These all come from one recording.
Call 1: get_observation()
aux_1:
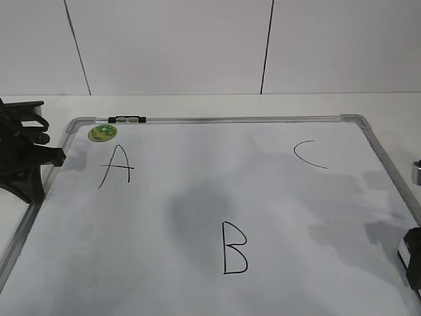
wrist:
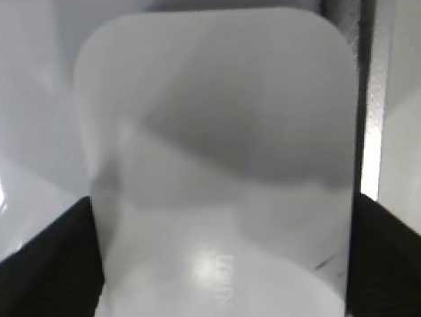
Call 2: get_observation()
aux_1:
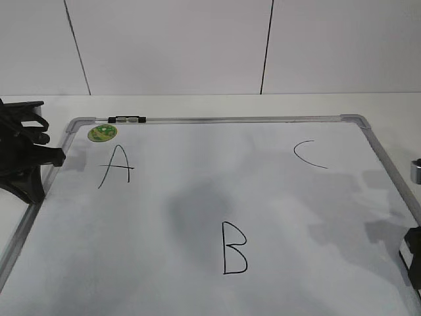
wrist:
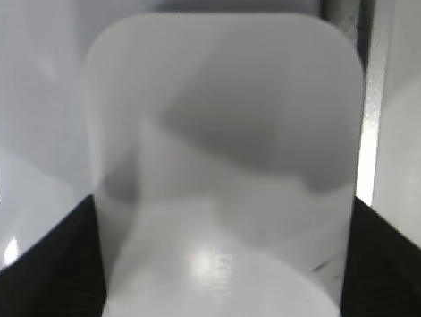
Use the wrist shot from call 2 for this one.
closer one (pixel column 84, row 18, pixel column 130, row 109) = pixel column 130, row 109
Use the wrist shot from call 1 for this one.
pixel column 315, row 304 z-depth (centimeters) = 11.6
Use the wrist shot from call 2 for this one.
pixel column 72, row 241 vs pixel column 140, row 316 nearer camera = pixel column 72, row 241
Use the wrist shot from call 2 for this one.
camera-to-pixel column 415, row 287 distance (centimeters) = 7.5
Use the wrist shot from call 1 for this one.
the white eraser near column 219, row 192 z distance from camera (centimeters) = 10.4
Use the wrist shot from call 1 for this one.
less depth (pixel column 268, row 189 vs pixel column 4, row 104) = pixel column 268, row 189
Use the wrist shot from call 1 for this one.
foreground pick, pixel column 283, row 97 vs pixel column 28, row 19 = pixel column 283, row 97
